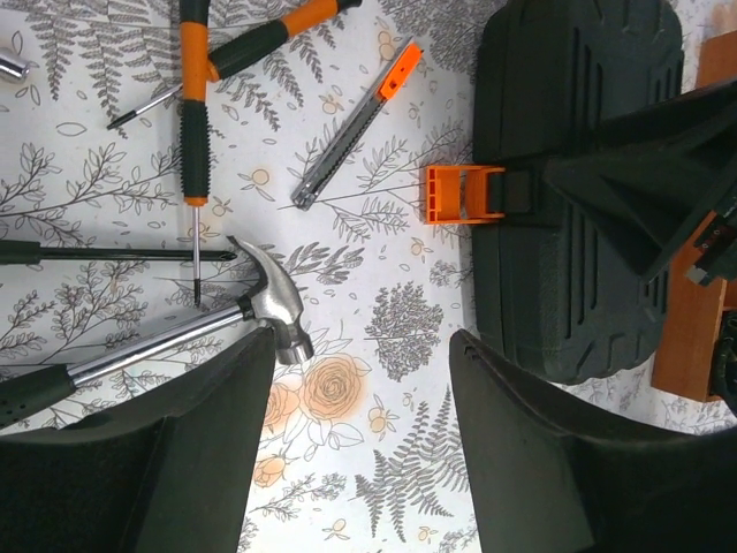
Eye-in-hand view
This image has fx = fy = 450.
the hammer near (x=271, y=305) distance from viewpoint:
22.3 centimeters.
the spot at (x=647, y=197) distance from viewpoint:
19.8 centimeters.
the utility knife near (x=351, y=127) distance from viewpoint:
25.1 centimeters.
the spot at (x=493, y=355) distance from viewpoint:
11.7 centimeters.
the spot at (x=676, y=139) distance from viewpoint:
16.9 centimeters.
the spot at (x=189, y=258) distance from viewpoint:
21.3 centimeters.
